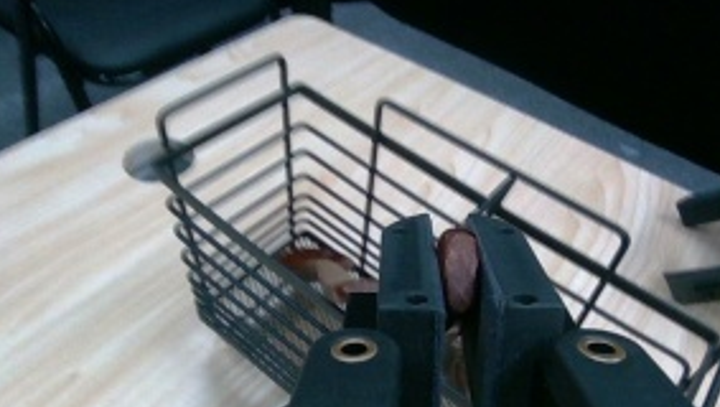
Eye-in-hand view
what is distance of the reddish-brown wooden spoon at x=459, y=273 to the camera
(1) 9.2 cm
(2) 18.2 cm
(1) 9.2 cm
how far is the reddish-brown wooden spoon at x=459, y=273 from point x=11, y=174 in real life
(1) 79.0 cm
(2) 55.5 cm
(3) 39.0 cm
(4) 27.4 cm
(3) 39.0 cm
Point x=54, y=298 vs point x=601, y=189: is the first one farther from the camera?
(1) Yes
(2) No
(2) No
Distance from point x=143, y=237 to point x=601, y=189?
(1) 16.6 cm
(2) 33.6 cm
(2) 33.6 cm
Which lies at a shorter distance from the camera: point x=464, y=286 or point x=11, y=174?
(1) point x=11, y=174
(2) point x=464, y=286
(2) point x=464, y=286
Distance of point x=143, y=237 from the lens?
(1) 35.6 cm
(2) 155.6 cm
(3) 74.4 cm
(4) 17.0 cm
(1) 35.6 cm
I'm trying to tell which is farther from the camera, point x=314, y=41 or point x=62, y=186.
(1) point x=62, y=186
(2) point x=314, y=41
(2) point x=314, y=41
